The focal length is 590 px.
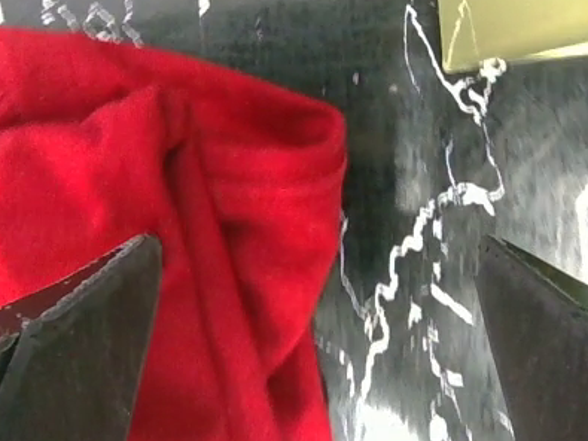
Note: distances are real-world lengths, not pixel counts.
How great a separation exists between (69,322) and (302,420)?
0.108m

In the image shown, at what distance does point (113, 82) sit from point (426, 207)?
0.339 ft

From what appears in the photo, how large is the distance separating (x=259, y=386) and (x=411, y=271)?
5.9cm

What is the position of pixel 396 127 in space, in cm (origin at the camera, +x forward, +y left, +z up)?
(17.9, -3.2, 2.9)

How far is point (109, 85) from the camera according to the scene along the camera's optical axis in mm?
174

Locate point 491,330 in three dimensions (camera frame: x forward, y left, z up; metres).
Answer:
(0.135, -0.046, -0.025)

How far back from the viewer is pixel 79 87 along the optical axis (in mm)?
174

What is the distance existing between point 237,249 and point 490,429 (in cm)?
10.6

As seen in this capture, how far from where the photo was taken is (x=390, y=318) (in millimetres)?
192

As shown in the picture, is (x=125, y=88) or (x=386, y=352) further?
(x=386, y=352)

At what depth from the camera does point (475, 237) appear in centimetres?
18.5

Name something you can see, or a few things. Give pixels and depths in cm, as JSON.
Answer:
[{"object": "red t-shirt", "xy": [140, 198], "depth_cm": 16.9}]

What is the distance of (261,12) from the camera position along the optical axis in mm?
175

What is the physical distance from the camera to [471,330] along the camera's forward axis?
19.2 cm

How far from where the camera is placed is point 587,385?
87 mm

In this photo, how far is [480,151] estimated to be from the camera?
179 mm

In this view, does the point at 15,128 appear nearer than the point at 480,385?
Yes
